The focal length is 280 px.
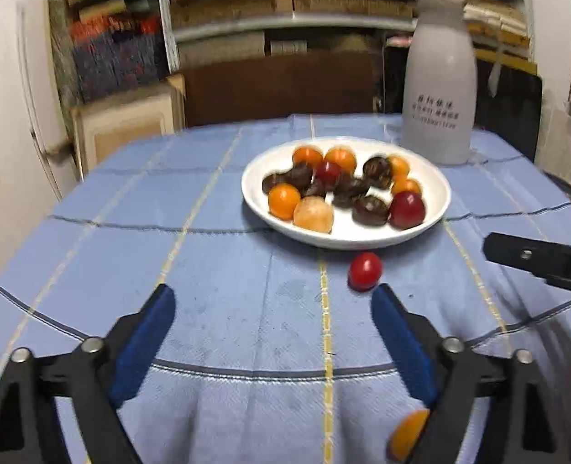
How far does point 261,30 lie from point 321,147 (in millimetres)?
924

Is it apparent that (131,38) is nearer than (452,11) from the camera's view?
No

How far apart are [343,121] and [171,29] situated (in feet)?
3.07

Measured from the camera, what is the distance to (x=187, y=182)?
417 millimetres

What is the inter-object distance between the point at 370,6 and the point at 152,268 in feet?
4.14

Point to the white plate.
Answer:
[437,205]

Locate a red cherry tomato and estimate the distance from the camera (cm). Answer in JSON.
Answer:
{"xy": [364, 271], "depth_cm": 22.5}

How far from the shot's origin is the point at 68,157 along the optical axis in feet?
3.67

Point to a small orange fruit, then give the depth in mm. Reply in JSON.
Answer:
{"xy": [407, 434], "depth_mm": 114}

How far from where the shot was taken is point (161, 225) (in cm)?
32.9

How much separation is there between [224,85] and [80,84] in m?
0.86

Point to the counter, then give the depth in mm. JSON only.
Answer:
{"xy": [230, 324], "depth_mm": 216}

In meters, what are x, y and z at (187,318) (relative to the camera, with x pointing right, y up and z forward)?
(-0.083, -0.075, 0.222)

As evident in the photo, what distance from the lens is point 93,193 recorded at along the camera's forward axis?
410mm

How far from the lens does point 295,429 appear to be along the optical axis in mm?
147

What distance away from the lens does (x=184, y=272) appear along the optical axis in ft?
0.87

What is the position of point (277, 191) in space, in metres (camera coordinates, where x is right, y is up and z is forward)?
(-0.009, 0.043, 0.296)

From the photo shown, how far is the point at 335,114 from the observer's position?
1.14 meters

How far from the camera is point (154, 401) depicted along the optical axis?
0.16m

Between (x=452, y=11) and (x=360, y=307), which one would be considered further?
(x=452, y=11)

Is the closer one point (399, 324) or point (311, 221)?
point (399, 324)
